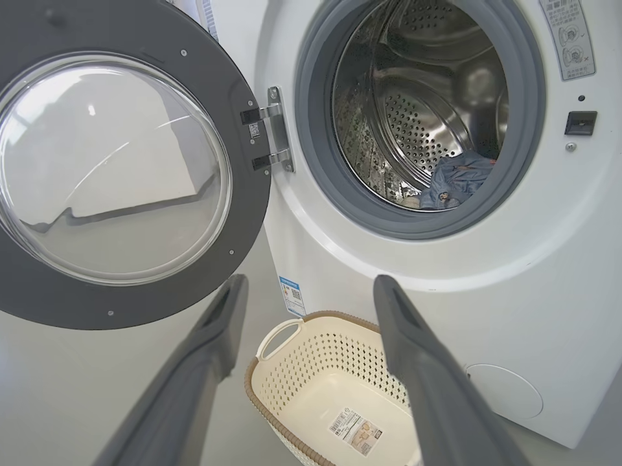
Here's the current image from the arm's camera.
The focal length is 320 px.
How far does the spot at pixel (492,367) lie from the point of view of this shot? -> about 17 inches
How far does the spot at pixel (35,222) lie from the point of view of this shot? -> about 14 inches
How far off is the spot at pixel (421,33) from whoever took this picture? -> about 22 inches
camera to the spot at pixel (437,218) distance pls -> about 16 inches
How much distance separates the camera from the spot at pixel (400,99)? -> about 25 inches
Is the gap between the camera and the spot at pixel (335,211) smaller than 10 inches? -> no
